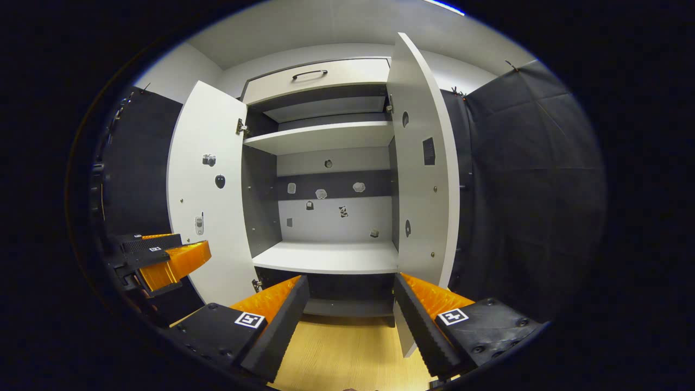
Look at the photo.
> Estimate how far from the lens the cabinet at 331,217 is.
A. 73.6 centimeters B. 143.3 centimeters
A
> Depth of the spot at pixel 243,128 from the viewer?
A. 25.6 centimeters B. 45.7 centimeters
B
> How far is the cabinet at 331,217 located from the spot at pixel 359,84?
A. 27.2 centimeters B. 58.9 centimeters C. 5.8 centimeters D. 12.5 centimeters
B
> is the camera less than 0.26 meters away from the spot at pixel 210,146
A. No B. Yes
A
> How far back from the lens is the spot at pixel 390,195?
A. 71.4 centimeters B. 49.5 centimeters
A
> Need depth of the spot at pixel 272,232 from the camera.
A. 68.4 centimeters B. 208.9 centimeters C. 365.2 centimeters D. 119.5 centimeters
A
